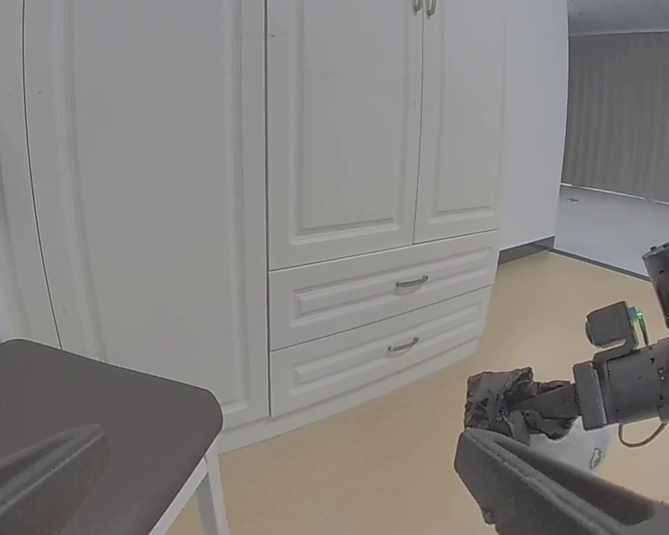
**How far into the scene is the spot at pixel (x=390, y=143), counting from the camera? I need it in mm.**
Roughly 836 millimeters from the viewpoint.

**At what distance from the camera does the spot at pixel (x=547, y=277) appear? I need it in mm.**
It's roughly 2107 millimeters from the lens.

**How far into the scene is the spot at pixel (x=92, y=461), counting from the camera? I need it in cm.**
Maybe 7.9 centimeters.

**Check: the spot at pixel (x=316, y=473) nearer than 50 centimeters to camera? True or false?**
false

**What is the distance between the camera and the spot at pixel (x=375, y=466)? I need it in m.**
Estimated at 0.851 meters.

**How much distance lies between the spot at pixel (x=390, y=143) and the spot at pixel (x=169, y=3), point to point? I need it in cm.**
My estimate is 53.2 centimeters.

